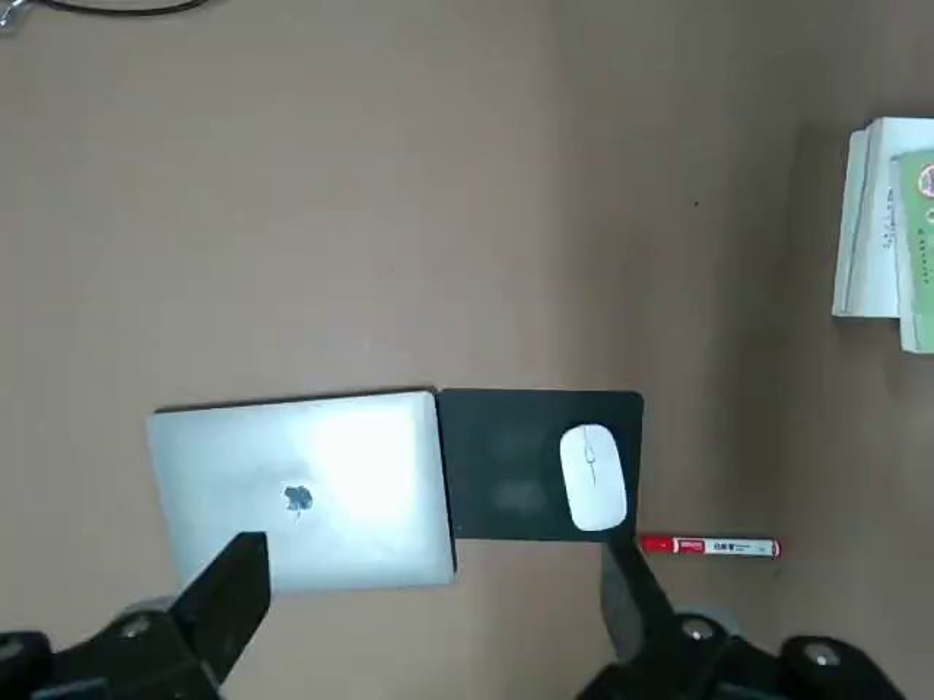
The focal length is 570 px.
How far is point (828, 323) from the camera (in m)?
0.554
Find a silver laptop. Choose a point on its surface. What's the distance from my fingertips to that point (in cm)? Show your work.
Where the fingertips would meet: pixel (439, 541), depth ~ 15.6 cm
Silver laptop: pixel (339, 477), depth ~ 59.2 cm
Forward = object depth - fingertip depth = 59.2 - 15.6 = 43.6 cm
Right of the fingertips ~ -12.8 cm
Down from the fingertips ~ 7.4 cm
Distance = sqrt(forward**2 + right**2 + down**2) = sqrt(43.6**2 + (-12.8)**2 + 7.4**2) = 46.0 cm
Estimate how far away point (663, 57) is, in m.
0.522
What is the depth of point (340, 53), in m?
0.533
